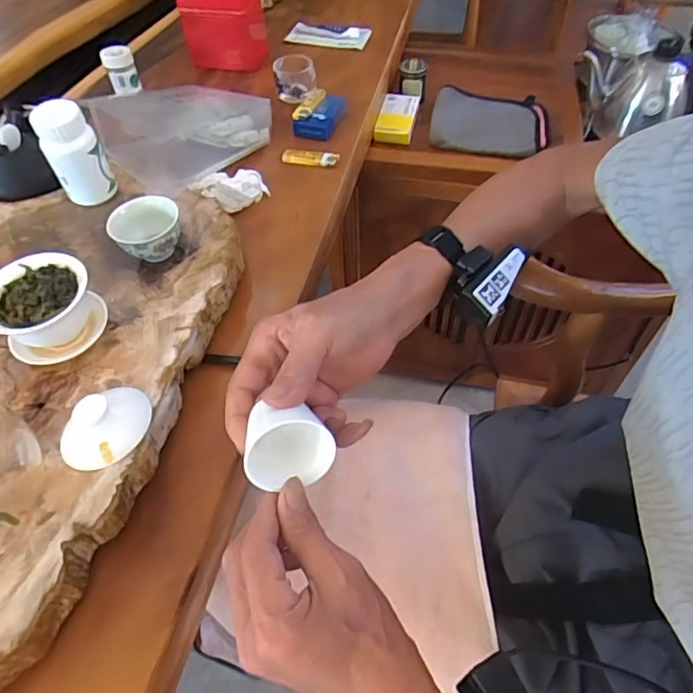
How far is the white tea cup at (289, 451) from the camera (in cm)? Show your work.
Endpoints: (244, 447), (336, 447)
Real size ≈ 5.8 cm
Size in the image = 336 − 244 = 92 px
Focal length ≈ 530 px
Depth = focal length × real size ÷ size in the image = 530 × 5.8 ÷ 92 = 33.4 cm
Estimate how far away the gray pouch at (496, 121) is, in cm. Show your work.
Endpoints: (431, 115), (549, 132)
Real size ≈ 20.1 cm
Size in the image = √((549 − 431)² + (132 − 115)²) = 119 px
Depth = focal length × real size ÷ size in the image = 530 × 20.1 ÷ 119 = 89.5 cm
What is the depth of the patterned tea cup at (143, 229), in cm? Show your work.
Endpoints: (106, 229), (180, 229)
Real size ≈ 8.0 cm
Size in the image = 180 − 106 = 74 px
Depth = focal length × real size ÷ size in the image = 530 × 8.0 ÷ 74 = 57.3 cm
